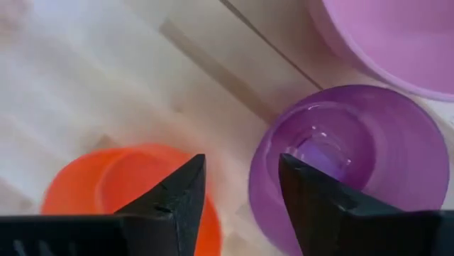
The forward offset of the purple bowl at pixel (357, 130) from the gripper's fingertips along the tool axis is 6.4 centimetres.
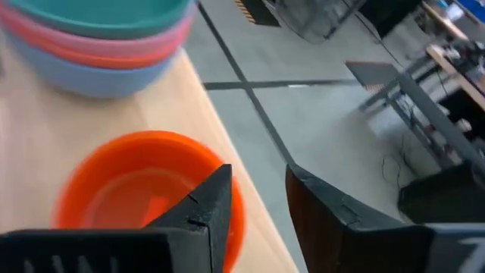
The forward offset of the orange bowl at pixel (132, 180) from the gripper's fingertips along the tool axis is 7.5 centimetres.
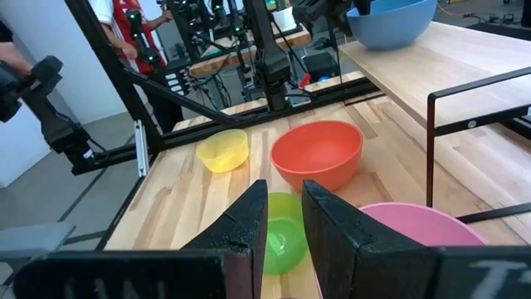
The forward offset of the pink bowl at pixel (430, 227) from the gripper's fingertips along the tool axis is 13.1 centimetres.
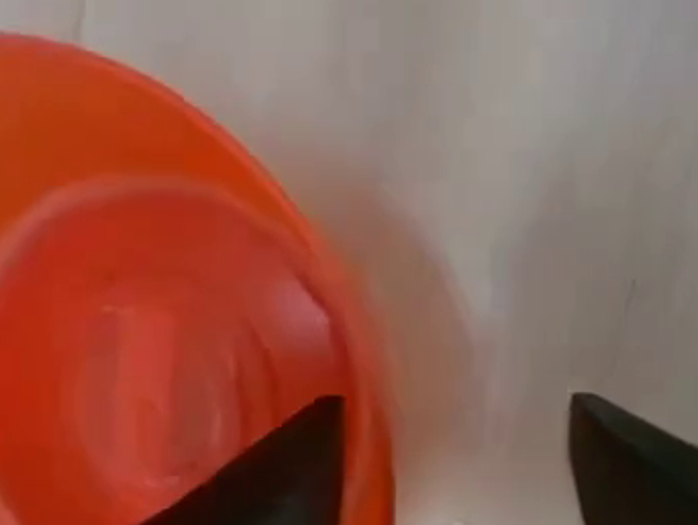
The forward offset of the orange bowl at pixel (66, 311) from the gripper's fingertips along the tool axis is 3.4 centimetres.
